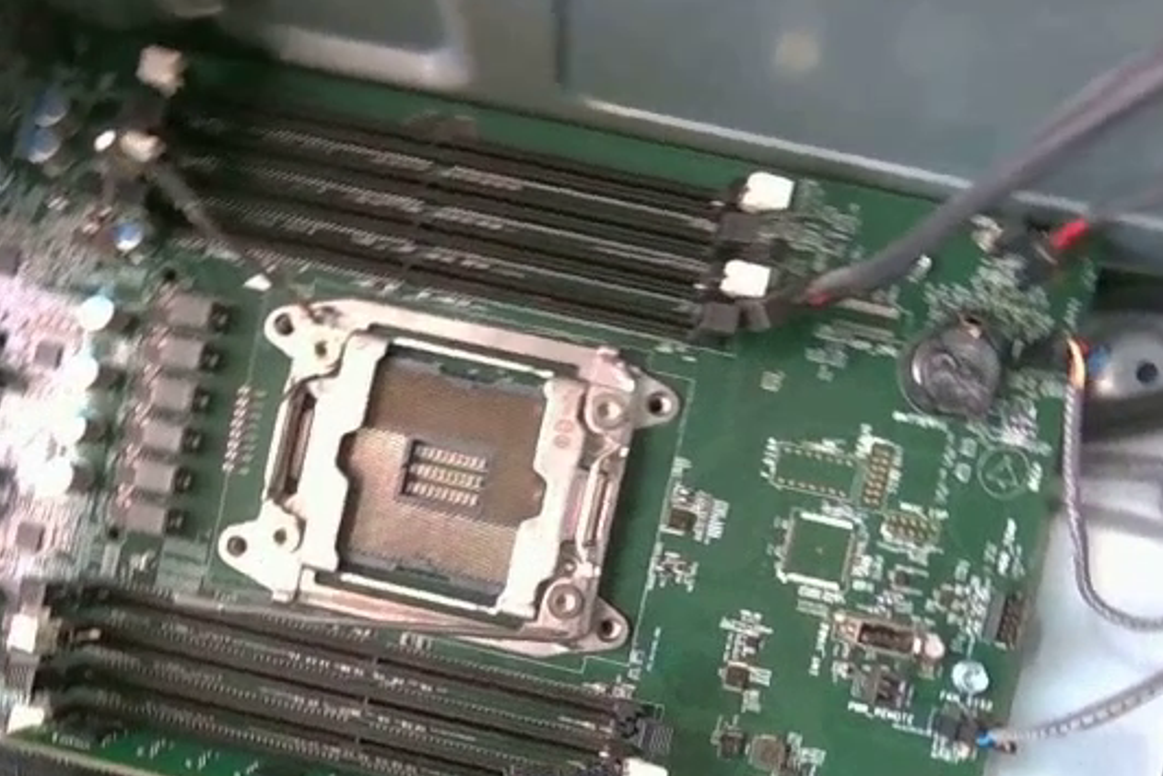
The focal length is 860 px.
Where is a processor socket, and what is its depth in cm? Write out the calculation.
Location: (449, 453)
Endpoints: (271, 442), (612, 509)
Span in pixels = √((612 - 271)² + (509 - 442)²) = 348 px
Physical span ≈ 8.4 cm
Distance = focal length × physical span / span in pixels = 860 × 8.4 / 348 = 20.8 cm
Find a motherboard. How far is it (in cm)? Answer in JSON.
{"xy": [333, 449], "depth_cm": 20.9}
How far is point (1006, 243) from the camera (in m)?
0.204
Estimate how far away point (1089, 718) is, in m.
0.204
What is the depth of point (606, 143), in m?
0.209
